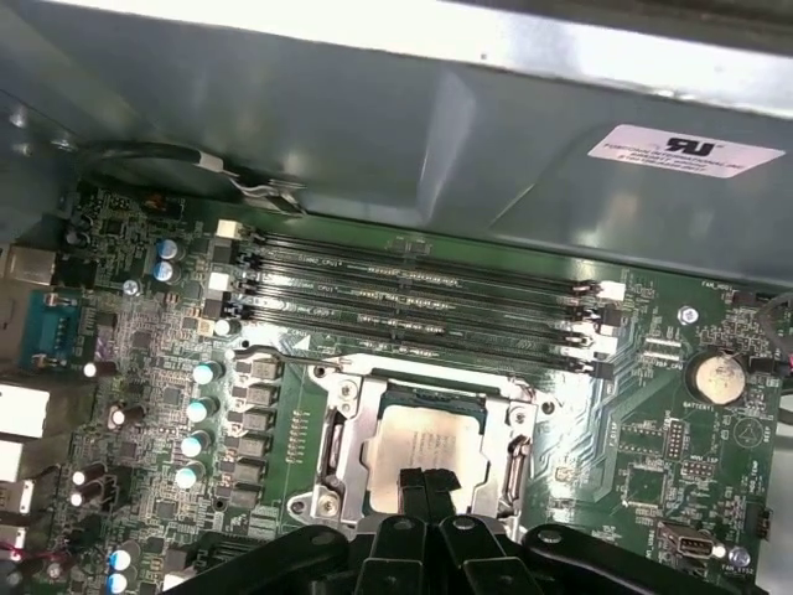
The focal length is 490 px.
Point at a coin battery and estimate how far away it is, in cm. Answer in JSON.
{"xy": [716, 378], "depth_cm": 19.5}
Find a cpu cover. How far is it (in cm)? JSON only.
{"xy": [336, 433], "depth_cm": 19.5}
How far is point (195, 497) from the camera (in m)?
0.199
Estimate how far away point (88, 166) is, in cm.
14.4
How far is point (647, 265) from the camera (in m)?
0.201
